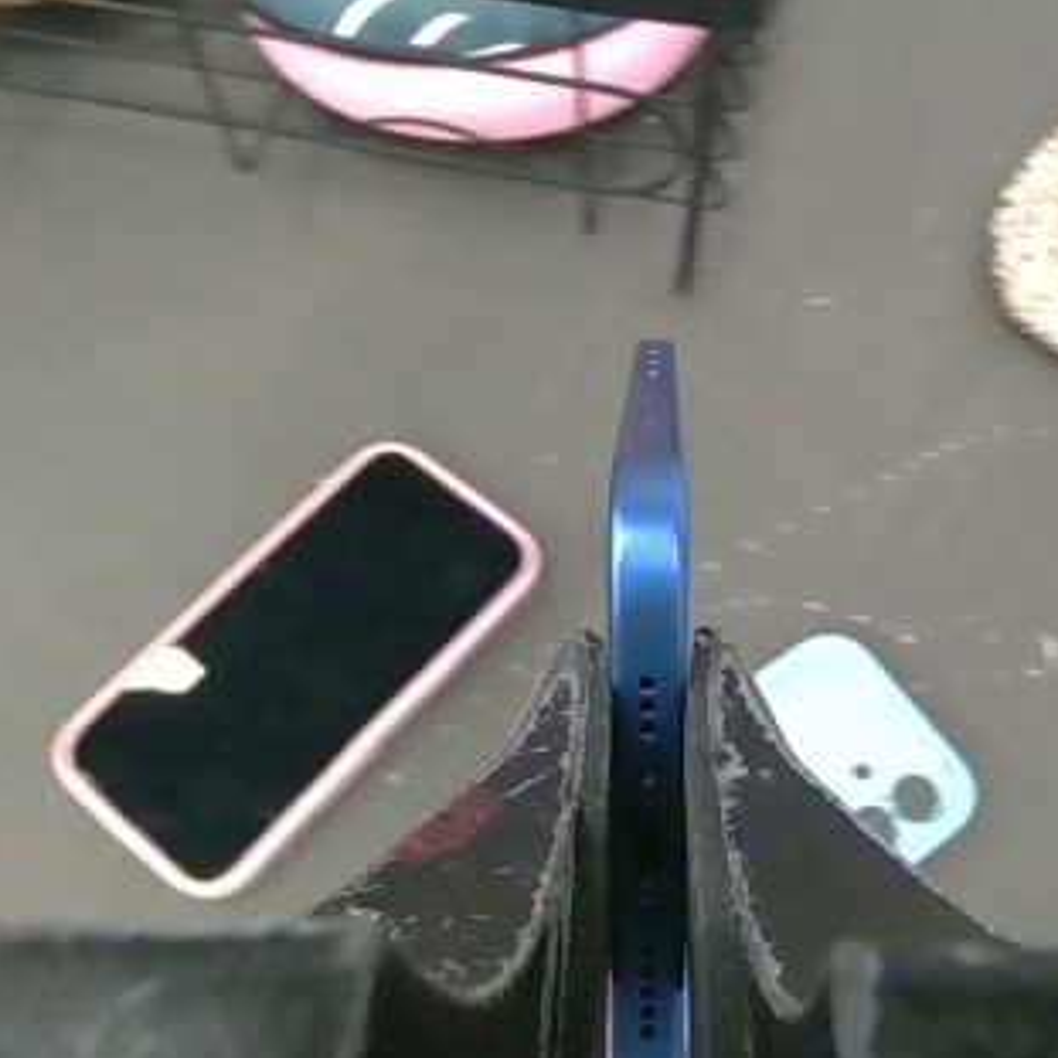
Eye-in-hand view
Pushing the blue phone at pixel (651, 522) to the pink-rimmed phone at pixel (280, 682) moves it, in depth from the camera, farther
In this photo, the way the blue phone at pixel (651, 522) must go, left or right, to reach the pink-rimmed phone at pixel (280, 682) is left.
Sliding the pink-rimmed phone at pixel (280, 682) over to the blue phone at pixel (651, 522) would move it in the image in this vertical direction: up.
